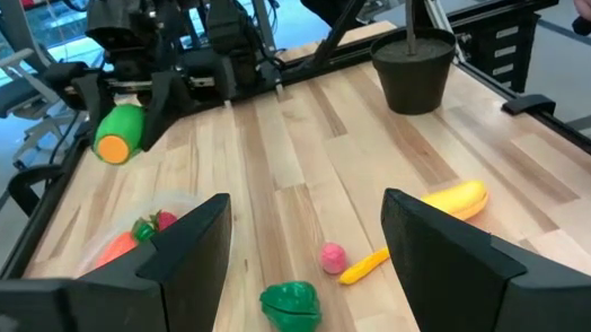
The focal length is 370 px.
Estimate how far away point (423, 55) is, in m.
0.53
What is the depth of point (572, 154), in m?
0.42
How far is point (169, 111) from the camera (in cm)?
36.7
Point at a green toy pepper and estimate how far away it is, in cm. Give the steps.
Pixel: (291, 303)
Edges: (268, 316), (318, 306)
Apparent span = √((318 - 268)² + (316 - 306)²) = 51 px
Physical span ≈ 4.6 cm
Distance = focal length · physical span / apparent span = 370 · 4.6 / 51 = 33.4 cm
